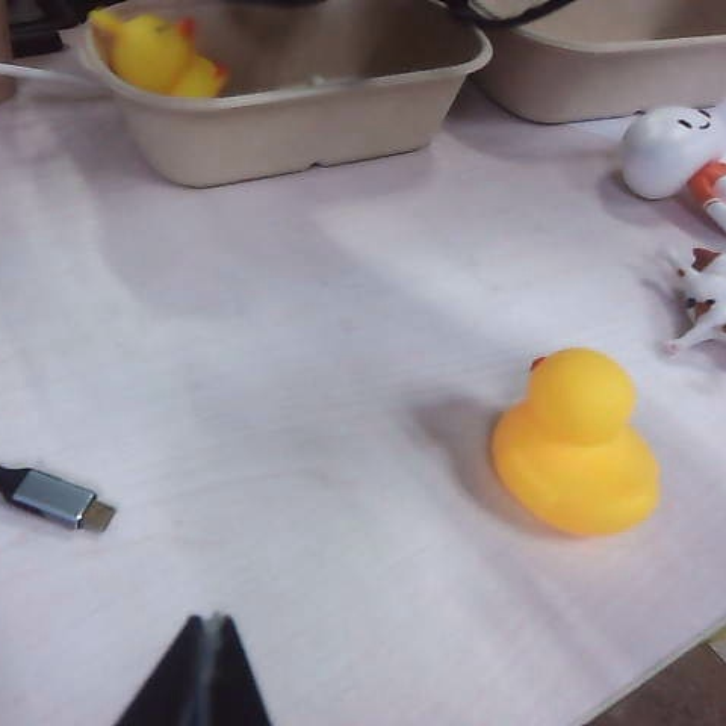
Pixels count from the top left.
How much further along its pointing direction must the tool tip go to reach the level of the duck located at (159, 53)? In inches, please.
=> Close to 10.7 inches.
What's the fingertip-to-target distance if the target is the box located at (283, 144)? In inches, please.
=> Roughly 9.8 inches.
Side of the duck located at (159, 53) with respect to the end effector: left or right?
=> Left, no doubt.
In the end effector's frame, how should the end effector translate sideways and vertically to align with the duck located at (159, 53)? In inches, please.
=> It's 1.9 inches to the left and 2.0 inches up in the gripper's frame.
